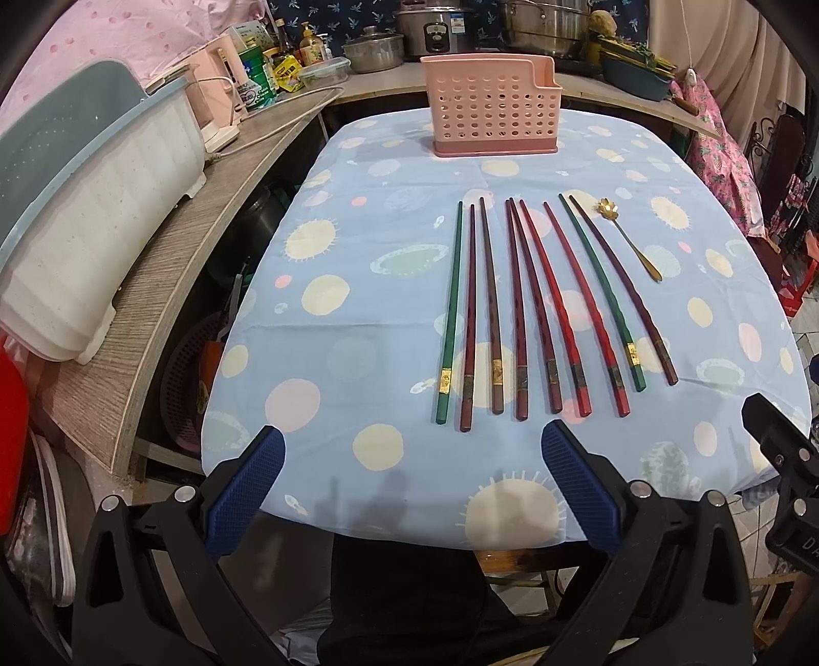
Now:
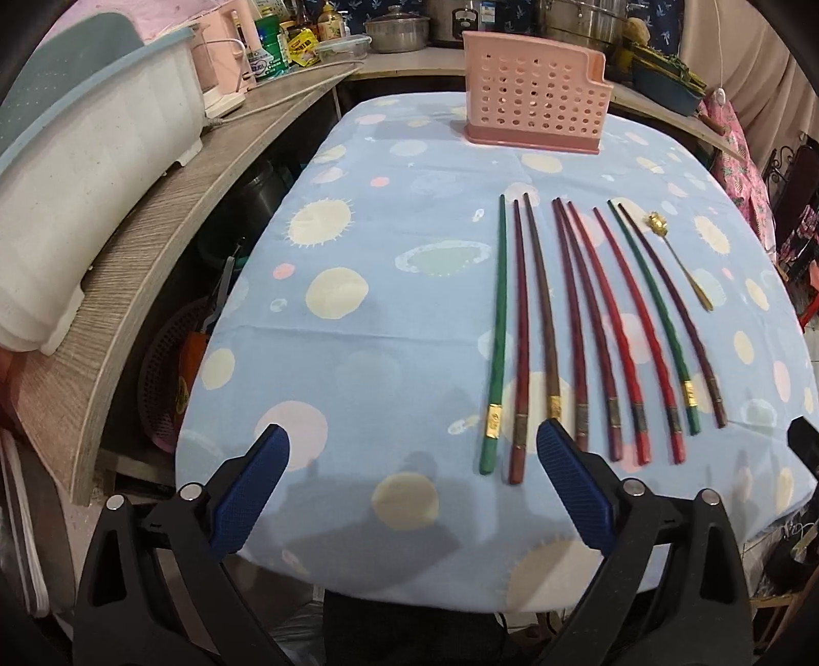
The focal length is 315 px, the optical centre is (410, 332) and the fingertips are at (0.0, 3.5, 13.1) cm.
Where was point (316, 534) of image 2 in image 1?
[311, 479]
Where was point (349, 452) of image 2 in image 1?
[336, 414]
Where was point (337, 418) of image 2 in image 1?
[327, 389]
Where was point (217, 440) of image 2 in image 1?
[236, 415]
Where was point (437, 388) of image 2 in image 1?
[404, 361]
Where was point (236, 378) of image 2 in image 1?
[249, 366]
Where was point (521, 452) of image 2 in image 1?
[468, 405]
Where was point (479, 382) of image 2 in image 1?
[436, 354]
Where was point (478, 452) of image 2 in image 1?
[435, 406]
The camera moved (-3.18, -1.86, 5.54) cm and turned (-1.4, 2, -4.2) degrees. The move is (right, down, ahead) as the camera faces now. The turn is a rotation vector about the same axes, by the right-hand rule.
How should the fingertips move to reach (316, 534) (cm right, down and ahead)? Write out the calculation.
Same point in image 1: (311, 479)
Lens distortion: too large to triangulate
Depth ≈ 14.3 cm
Right of the camera ≈ -5.2 cm
Down from the camera ≈ 11.2 cm
From the fingertips = (right, down, depth) − fingertips = (-5.2, 11.2, 14.3) − (0.0, 3.5, 13.1) = (-5.2, 7.7, 1.2) cm
Is that point where the fingertips would close? no
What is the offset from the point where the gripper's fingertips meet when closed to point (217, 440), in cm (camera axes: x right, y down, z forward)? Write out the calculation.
Same point in image 1: (236, 415)
Lens distortion: too large to triangulate
Depth ≈ 17.5 cm
Right of the camera ≈ -13.0 cm
Down from the camera ≈ 7.3 cm
From the fingertips = (right, down, depth) − fingertips = (-13.0, 7.3, 17.5) − (0.0, 3.5, 13.1) = (-13.0, 3.8, 4.4) cm
Is that point where the fingertips would close? no
